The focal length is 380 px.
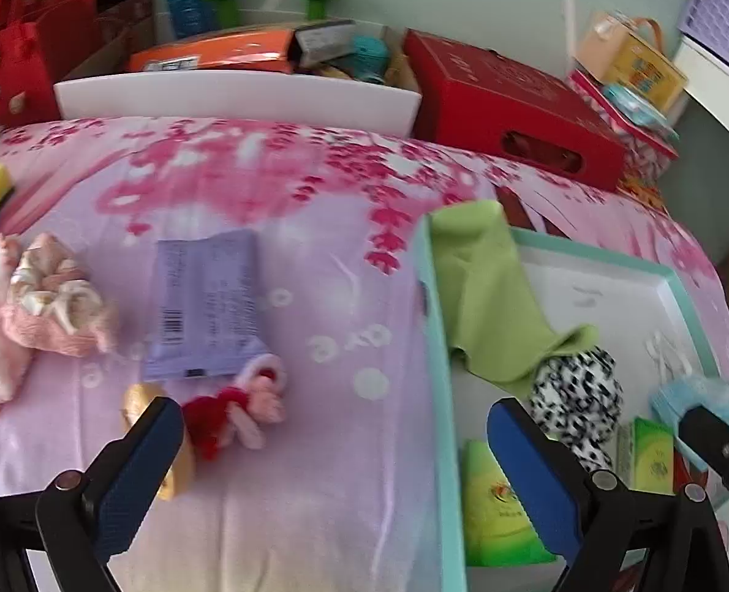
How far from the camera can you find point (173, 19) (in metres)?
0.424

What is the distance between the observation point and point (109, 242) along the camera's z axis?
207 millimetres

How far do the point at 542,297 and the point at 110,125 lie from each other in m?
0.419

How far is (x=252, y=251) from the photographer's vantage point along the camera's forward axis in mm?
220

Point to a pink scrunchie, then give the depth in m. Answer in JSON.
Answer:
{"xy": [53, 303], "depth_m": 0.137}

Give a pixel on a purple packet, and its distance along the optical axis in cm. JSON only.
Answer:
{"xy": [206, 303], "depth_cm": 17.9}

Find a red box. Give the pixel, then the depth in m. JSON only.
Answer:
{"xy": [513, 114], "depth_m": 0.413}

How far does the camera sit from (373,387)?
0.196 metres

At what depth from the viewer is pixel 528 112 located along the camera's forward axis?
414 mm

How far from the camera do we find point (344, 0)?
19.10 inches

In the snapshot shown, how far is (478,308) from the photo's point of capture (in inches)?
8.37

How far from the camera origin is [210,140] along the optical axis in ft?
0.943

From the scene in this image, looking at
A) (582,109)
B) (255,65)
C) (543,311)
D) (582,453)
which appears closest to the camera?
(582,453)

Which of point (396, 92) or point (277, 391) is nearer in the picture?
point (277, 391)

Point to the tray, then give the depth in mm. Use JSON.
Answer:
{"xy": [436, 365], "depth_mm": 194}

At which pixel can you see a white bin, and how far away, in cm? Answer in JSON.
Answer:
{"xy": [237, 98], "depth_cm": 32.5}

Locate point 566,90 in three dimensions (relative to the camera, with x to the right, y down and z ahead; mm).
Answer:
(377, -371, 541)

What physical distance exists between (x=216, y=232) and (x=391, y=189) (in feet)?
0.466

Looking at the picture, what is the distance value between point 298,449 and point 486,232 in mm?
176

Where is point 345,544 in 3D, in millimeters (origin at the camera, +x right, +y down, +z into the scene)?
(-6, 114, 146)

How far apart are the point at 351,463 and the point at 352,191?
0.647ft

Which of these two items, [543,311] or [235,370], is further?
[543,311]
